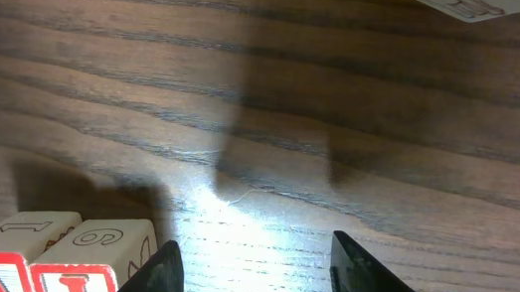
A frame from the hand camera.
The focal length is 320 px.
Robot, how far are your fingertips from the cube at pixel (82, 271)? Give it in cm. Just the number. 5
